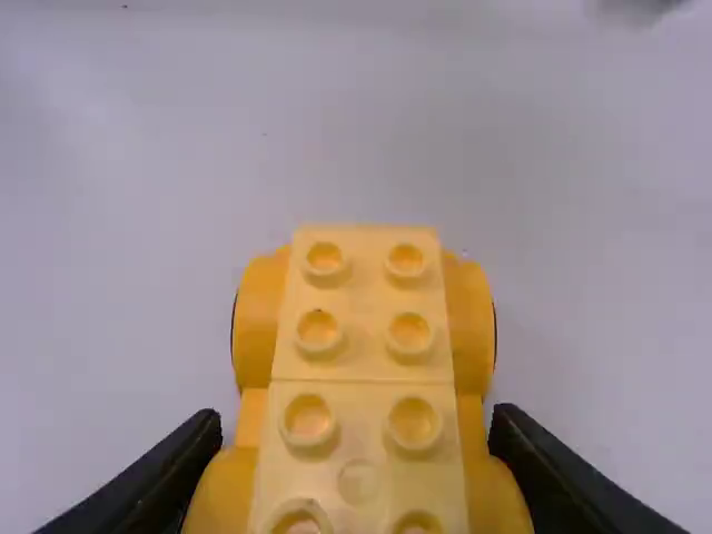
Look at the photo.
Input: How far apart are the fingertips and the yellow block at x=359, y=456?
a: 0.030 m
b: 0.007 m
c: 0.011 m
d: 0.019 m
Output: a
